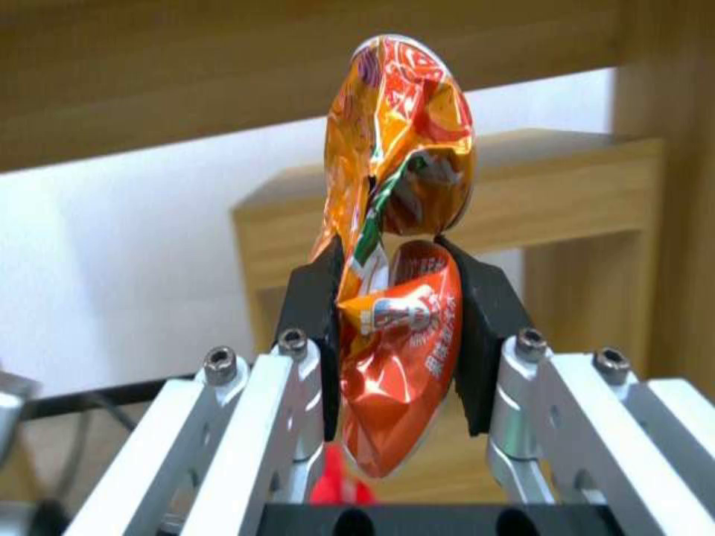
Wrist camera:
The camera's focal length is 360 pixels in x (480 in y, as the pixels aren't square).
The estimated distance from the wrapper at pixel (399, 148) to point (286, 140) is 0.885m.
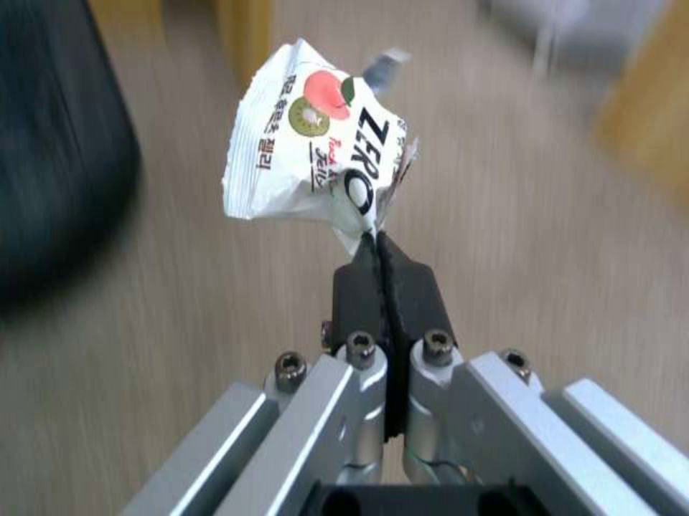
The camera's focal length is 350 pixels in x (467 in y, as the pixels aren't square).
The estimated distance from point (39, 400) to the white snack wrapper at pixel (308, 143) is 0.273m.
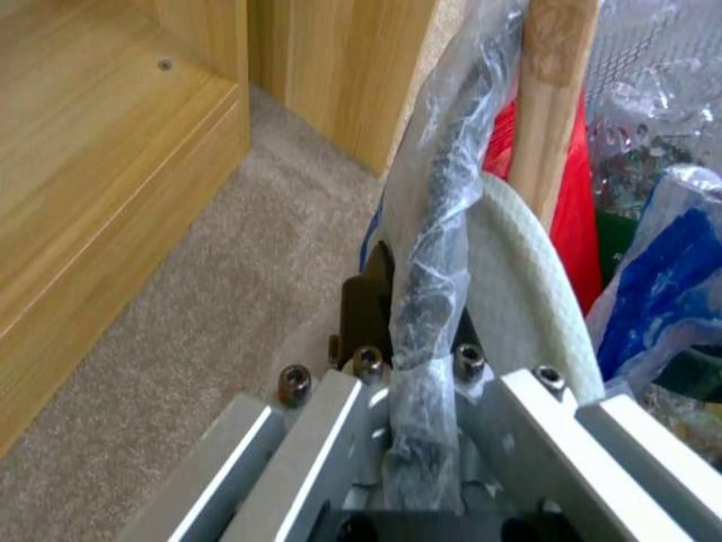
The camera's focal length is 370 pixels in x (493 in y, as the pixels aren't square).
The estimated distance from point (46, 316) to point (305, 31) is 0.344m.
